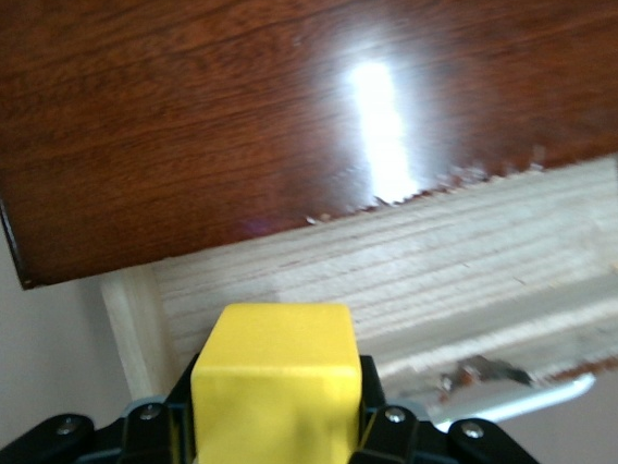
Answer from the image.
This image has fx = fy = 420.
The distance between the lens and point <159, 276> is 24.6 cm.
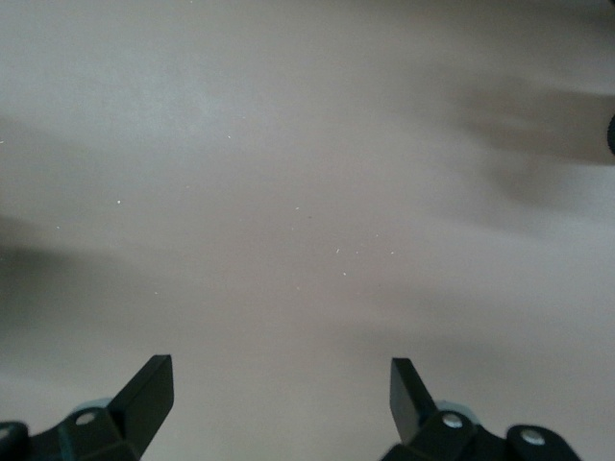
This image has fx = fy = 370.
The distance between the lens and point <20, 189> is 54.6 cm.
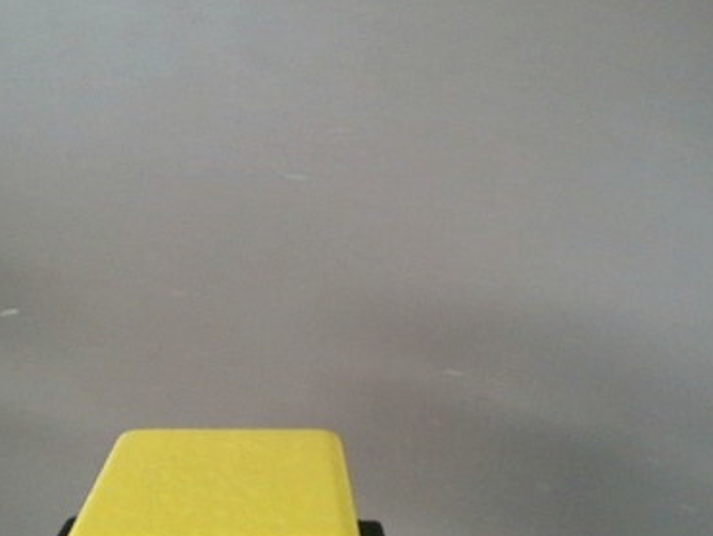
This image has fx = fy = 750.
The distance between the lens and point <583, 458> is 43.6 cm.
